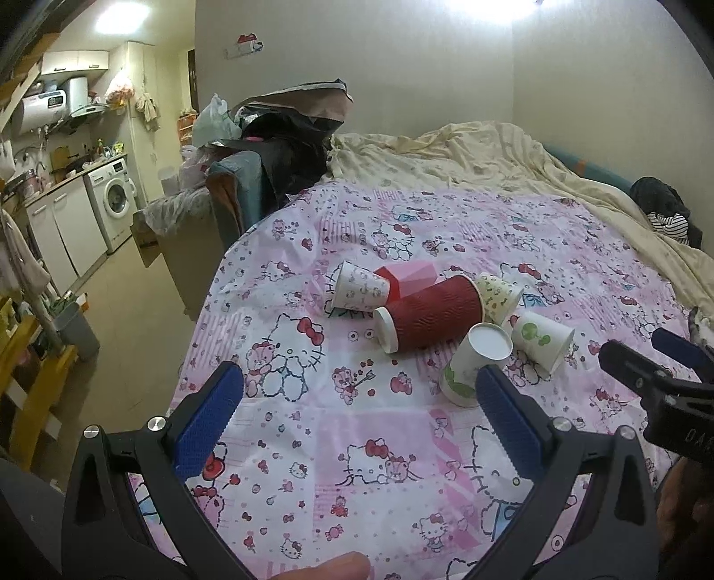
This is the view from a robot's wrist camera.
Operator: Compute the depth of the spot at pixel 127,250 in camera coordinates. [inches] Answer in a sentence.
Robot: The camera is separated from the spot at pixel 127,250 by 70.3 in.
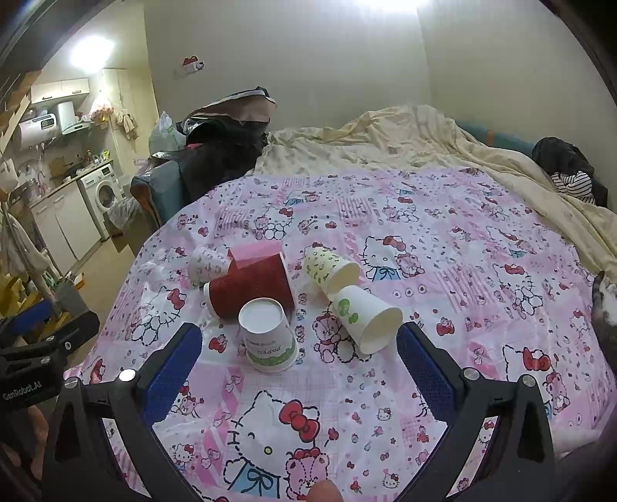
Operator: Compute the depth of the spot at pixel 310,401 in camera coordinates. [inches] Answer in a sentence.
Robot: The camera is separated from the spot at pixel 310,401 by 9.3 in.
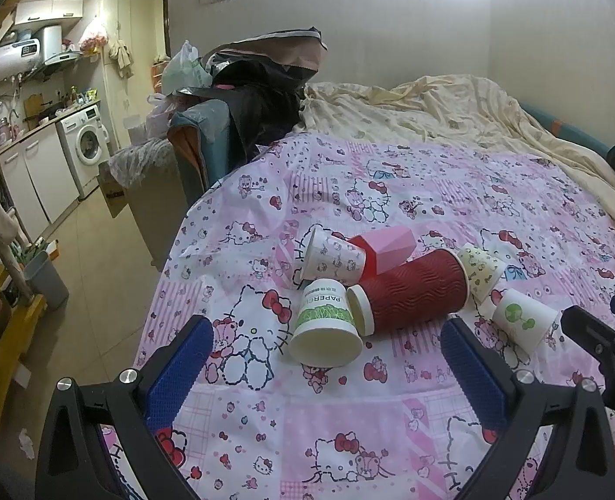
Operator: Compute the depth of the spot at pixel 413,86 in camera coordinates. [inches] Answer in a sentence.
Robot: The camera is separated from the spot at pixel 413,86 by 46.3 in.
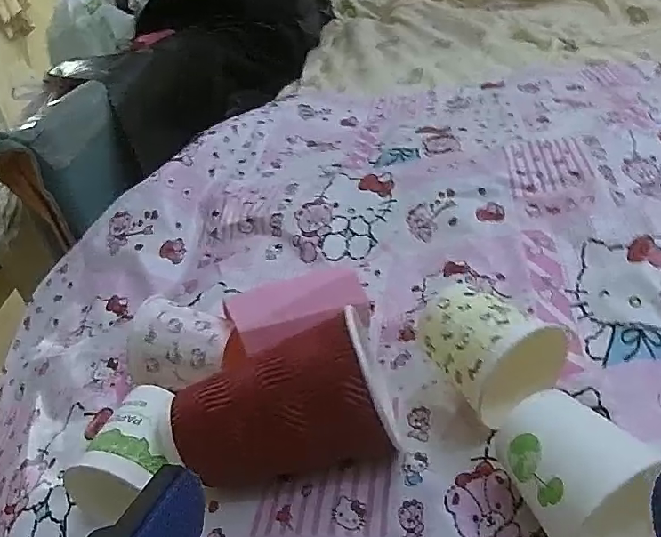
Operator: Compute the depth of the spot at pixel 310,267 in camera coordinates. [inches] Answer in a sentence.
Robot: The camera is separated from the spot at pixel 310,267 by 19.9 in.
